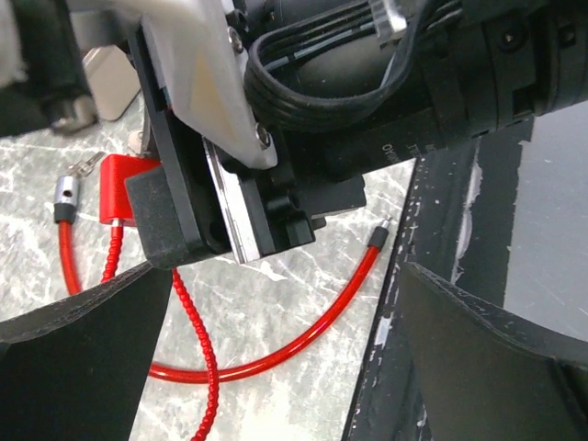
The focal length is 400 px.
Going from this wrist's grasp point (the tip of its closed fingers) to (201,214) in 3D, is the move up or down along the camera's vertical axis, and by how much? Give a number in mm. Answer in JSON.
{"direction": "up", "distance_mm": 20}

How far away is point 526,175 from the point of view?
0.463 meters

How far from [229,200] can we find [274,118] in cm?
1.9

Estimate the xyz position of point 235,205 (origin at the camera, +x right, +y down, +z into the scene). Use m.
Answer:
(-0.012, -0.003, 0.083)

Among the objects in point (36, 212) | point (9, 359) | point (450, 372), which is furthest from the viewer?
point (36, 212)

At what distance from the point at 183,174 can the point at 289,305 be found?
0.363 meters

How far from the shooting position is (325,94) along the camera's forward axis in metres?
0.089

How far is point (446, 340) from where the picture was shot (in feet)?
0.328

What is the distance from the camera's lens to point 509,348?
7.2 centimetres

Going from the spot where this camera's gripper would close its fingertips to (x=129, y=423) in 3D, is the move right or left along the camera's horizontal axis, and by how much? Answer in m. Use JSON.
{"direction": "left", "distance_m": 0.045}

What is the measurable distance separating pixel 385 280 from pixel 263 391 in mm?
172

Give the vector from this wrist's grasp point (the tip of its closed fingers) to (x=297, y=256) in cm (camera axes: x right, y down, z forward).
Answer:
(0.7, 2.3, 30.1)

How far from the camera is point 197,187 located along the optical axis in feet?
0.267

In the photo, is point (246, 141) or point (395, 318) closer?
point (246, 141)

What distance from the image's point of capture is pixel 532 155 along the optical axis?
1.552 feet

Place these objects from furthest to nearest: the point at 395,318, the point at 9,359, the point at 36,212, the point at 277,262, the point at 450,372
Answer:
the point at 36,212 → the point at 277,262 → the point at 395,318 → the point at 450,372 → the point at 9,359

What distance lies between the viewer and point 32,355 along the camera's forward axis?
0.073 meters

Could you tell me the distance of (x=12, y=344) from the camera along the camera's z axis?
7.0 centimetres

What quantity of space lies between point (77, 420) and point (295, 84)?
0.090m

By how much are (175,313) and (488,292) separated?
13.17 inches

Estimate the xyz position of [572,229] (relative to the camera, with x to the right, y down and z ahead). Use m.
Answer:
(0.309, 0.010, 0.431)

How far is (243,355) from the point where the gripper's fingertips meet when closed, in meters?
0.292

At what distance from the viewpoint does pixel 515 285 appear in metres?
0.411

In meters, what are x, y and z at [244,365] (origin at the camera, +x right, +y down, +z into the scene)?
(-0.049, 0.146, 0.399)

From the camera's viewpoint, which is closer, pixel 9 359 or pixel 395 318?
pixel 9 359
